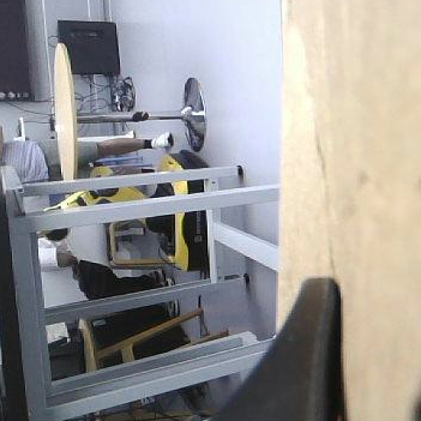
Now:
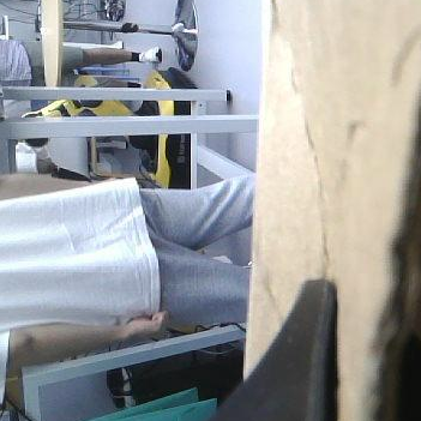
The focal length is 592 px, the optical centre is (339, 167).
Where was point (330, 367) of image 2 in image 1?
on the gripper
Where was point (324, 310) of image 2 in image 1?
on the gripper
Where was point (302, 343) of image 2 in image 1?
on the gripper
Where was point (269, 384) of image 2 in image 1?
on the gripper
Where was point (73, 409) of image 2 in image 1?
out of view
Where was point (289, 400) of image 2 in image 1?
on the gripper
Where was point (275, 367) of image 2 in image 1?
on the gripper
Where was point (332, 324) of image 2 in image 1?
on the gripper
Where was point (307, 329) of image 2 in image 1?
on the gripper
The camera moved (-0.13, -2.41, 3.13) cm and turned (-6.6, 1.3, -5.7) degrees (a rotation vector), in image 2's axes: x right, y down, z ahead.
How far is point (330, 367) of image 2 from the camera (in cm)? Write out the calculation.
Same point in image 1: it moves with the camera, so can't triangulate
Depth by eye ~ 8.9 cm
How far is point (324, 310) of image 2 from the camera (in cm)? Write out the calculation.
Same point in image 1: it moves with the camera, so can't triangulate
Depth by eye ~ 10.1 cm
